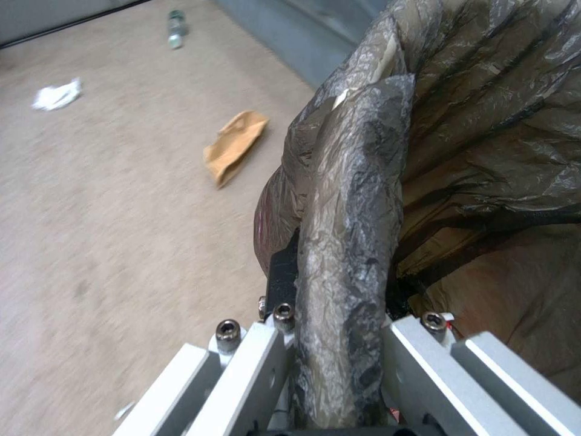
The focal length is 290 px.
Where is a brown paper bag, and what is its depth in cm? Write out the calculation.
Position in the image: (233, 146)
Edge pixels: (209, 173), (259, 113)
Size in the image = √((259 - 209)² + (173 - 113)²) = 78 px
Physical size ≈ 19.9 cm
Distance = focal length × physical size / size in the image = 290 × 19.9 / 78 = 74.0 cm
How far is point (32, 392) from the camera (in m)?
0.486
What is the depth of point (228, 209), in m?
0.659
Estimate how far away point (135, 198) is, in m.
0.704
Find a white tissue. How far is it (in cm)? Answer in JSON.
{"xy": [57, 95], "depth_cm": 98.8}
